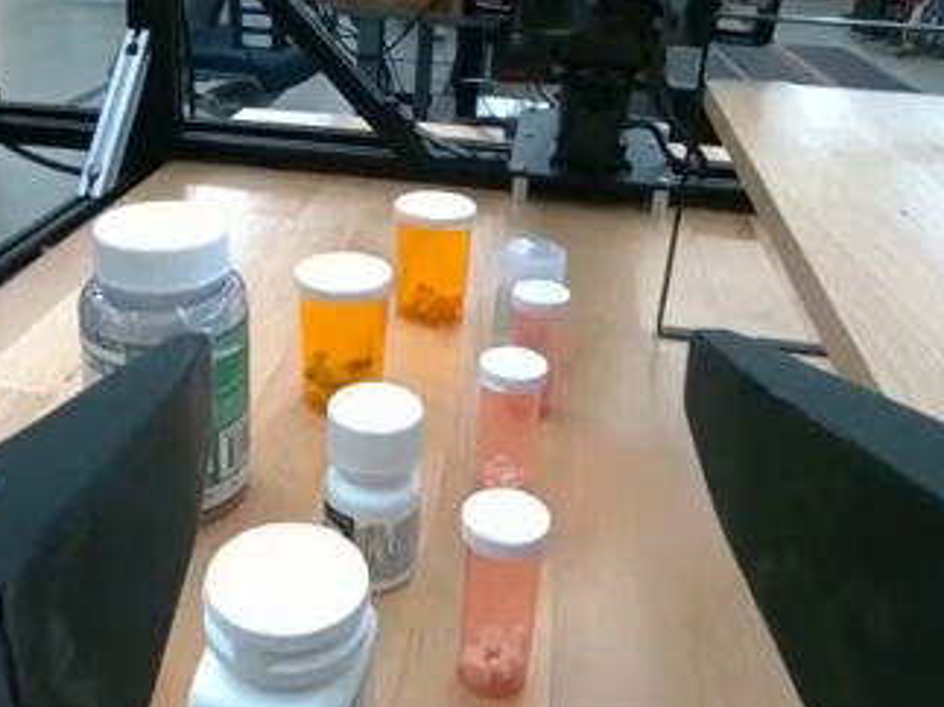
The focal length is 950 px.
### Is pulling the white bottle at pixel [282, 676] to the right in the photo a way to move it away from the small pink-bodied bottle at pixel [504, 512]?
no

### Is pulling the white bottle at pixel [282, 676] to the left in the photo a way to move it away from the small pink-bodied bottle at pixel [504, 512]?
yes

